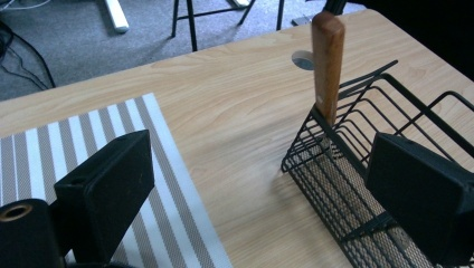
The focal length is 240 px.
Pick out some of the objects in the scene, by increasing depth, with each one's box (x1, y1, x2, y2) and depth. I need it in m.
1. wooden handle utensil: [312, 11, 345, 126], 0.108 m
2. striped placemat: [0, 94, 231, 268], 0.238 m
3. black wire basket: [282, 61, 474, 267], 0.293 m

